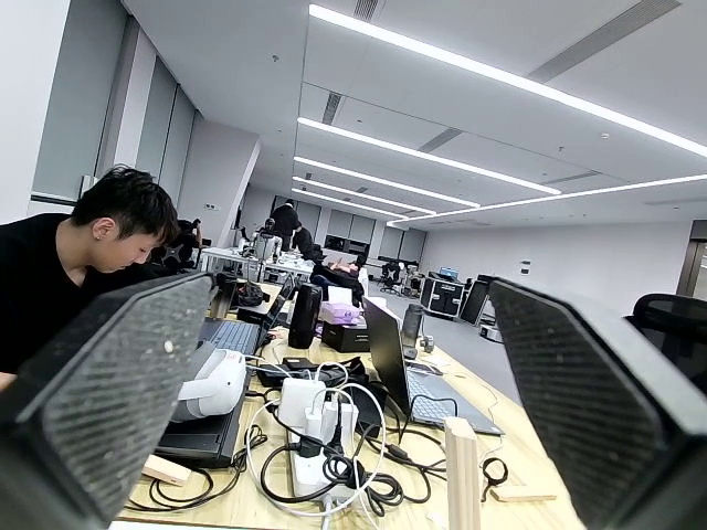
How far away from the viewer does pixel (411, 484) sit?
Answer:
About 0.563 m from the camera.
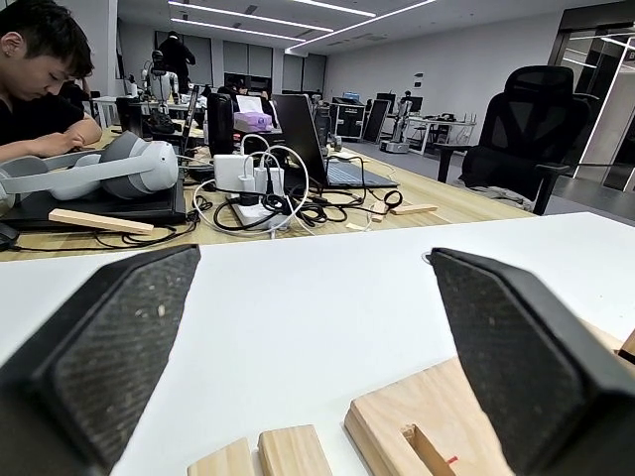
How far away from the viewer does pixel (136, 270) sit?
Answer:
About 0.066 m from the camera.
